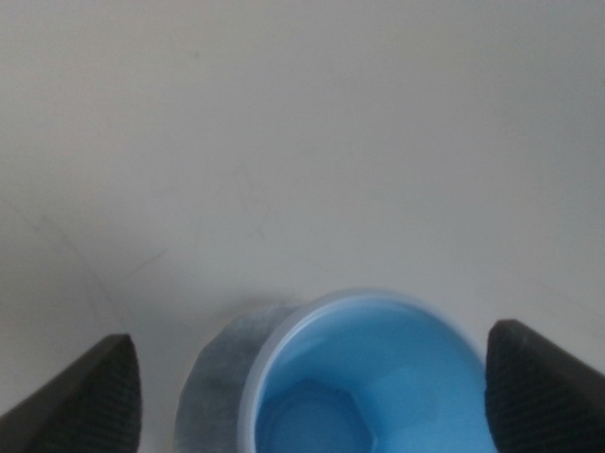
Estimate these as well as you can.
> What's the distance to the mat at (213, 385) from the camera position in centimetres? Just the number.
20.0
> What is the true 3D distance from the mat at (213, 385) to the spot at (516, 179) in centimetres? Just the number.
17.3
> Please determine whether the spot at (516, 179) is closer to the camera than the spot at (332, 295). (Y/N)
N
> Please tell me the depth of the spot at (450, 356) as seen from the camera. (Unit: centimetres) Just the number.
17.9
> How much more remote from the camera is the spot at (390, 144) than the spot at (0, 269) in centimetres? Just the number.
6.1
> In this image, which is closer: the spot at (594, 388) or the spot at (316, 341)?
spot at (594, 388)
